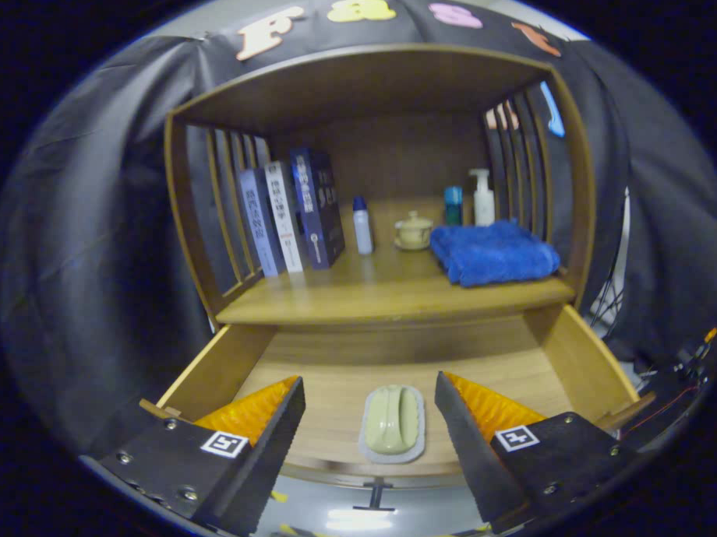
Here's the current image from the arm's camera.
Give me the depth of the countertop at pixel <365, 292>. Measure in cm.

Roughly 37.2 cm.

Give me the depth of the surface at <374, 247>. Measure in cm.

Roughly 60.0 cm.

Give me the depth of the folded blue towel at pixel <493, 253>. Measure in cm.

Roughly 31.9 cm.

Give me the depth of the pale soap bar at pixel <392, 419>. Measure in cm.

Roughly 22.5 cm.

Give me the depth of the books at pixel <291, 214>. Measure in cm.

Roughly 47.2 cm.

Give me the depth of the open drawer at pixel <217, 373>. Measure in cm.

Roughly 30.3 cm.

